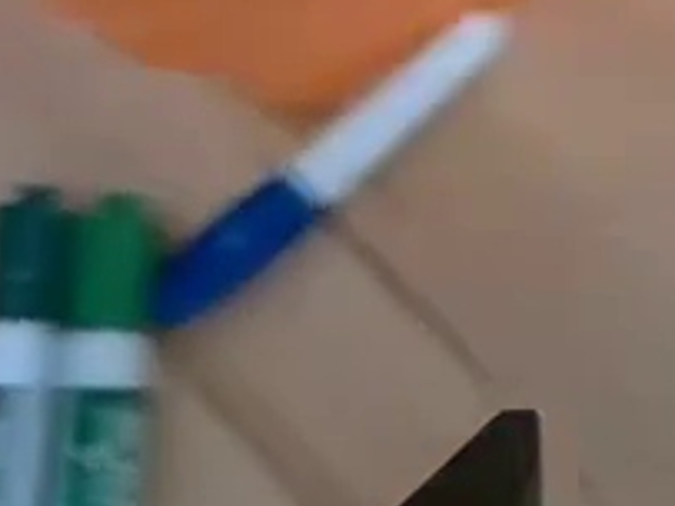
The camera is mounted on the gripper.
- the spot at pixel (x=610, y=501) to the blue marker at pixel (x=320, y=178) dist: 8.5 centimeters
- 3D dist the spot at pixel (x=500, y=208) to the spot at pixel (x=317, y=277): 4.0 centimeters
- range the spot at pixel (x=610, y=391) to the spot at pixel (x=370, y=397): 4.8 centimeters
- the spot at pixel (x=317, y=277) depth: 22.8 centimeters
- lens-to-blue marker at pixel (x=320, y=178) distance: 22.2 centimeters
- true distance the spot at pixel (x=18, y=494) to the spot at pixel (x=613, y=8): 14.9 centimeters
